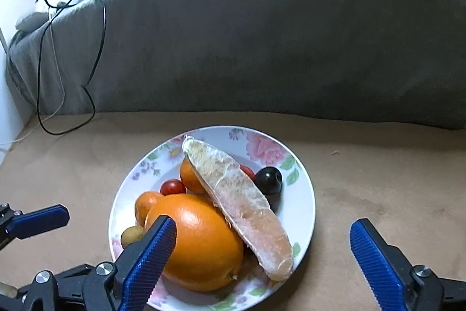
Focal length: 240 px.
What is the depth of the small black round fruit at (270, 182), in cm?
18.4
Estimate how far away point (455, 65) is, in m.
0.18
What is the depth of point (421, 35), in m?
0.18
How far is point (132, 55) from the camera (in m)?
0.26
